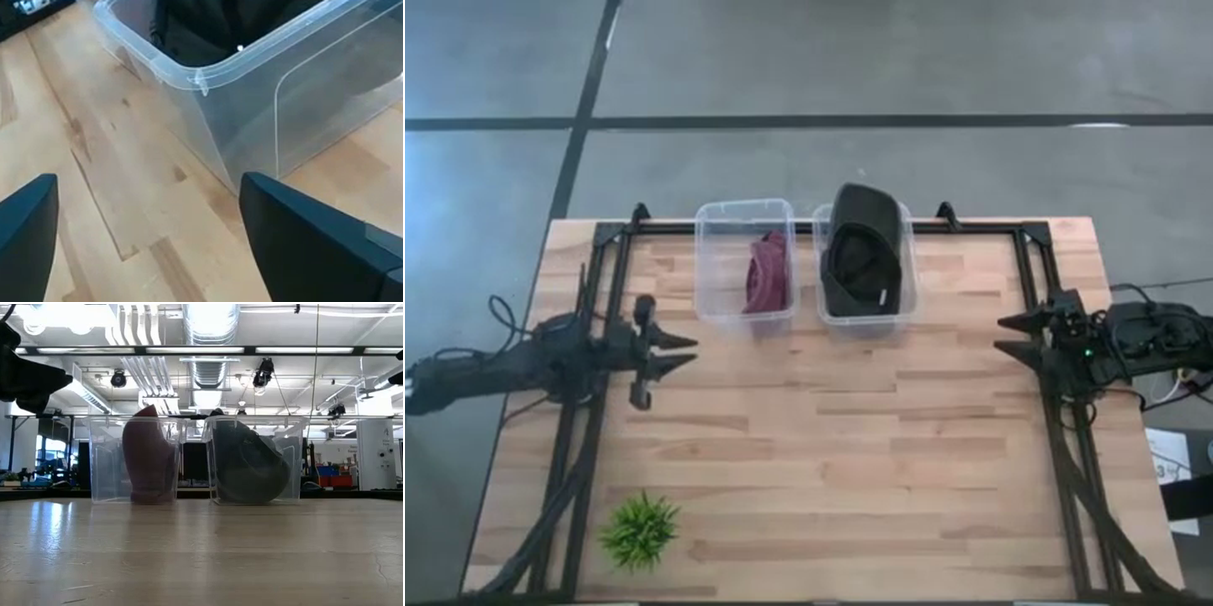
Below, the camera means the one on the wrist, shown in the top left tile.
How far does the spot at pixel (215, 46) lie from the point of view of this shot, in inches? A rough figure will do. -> Roughly 16 in.
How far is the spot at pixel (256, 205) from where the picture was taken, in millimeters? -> Roughly 104 mm.
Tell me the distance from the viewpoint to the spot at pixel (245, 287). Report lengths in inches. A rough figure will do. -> Roughly 12 in.
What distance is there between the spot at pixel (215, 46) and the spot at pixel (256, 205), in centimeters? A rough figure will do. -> Roughly 33 cm.
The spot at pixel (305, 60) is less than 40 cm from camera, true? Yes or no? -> Yes.
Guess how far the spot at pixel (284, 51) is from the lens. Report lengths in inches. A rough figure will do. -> Roughly 11 in.
